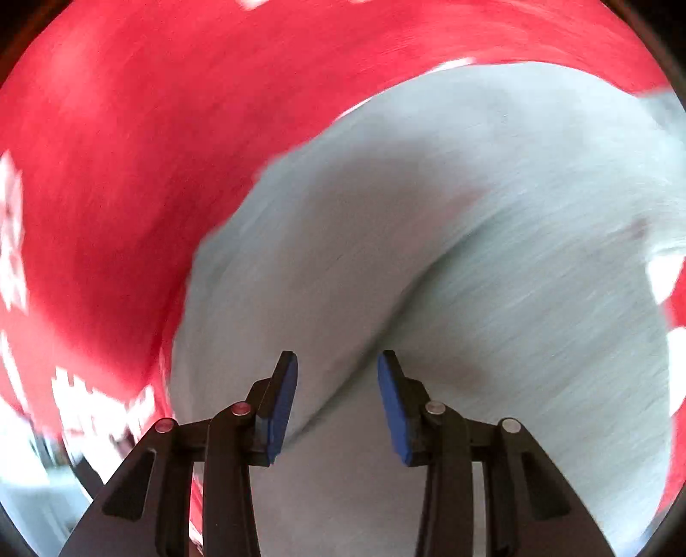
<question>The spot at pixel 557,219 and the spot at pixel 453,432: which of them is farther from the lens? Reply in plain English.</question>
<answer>The spot at pixel 557,219 is the farther one.</answer>
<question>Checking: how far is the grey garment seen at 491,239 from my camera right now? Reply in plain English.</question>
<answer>10.5 cm, roughly.</answer>
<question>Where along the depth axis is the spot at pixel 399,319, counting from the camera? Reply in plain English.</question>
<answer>Its depth is about 12.8 cm.</answer>
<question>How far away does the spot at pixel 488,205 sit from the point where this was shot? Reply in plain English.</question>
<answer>The spot at pixel 488,205 sits about 10.6 cm away.</answer>
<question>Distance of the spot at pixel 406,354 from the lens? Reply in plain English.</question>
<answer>Its depth is about 12.2 cm.</answer>
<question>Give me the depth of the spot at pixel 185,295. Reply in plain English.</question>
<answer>It's about 22.4 cm away.</answer>
